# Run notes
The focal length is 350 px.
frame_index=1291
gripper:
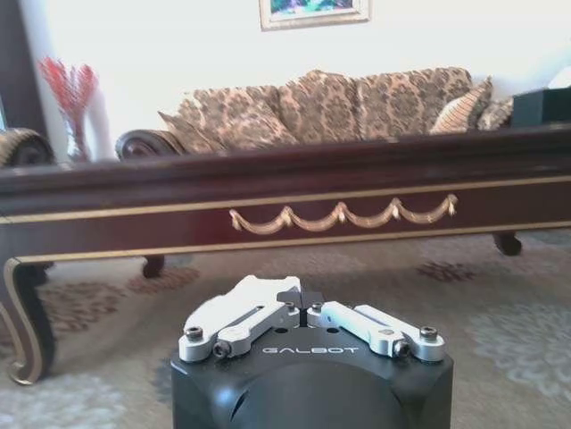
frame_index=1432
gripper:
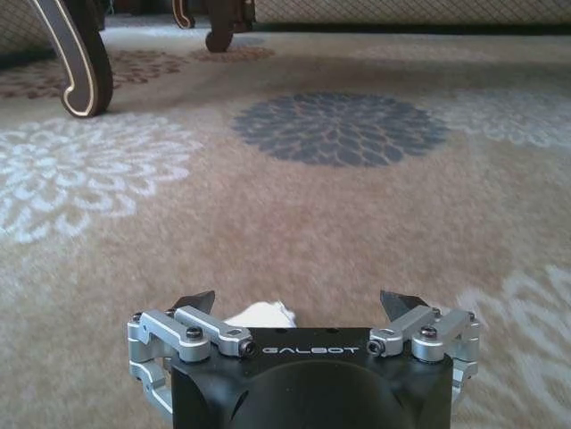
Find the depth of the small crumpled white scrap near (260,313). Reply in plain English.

It's roughly 0.25 metres from the lens.

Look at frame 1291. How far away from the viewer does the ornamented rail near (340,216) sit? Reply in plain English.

0.71 metres or so.

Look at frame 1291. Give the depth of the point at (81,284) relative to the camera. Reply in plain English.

It's about 1.48 metres away.

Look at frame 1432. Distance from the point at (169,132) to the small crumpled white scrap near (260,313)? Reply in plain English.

approx 0.45 metres

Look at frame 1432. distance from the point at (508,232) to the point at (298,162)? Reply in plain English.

That's roughly 0.27 metres.

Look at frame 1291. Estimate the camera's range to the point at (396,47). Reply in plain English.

2.53 metres from the camera.

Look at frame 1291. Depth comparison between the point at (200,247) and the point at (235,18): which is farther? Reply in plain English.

The point at (235,18) is deeper.

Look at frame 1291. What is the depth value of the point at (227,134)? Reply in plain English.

I'd estimate 2.23 metres.

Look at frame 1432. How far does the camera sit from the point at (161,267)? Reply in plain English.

Looks like 0.32 metres.

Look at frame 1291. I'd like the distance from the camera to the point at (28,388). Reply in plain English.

0.82 metres.

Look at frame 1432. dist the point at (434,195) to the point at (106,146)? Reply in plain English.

Estimated: 0.49 metres.

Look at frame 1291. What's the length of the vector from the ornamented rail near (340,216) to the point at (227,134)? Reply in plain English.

Approximately 1.67 metres.

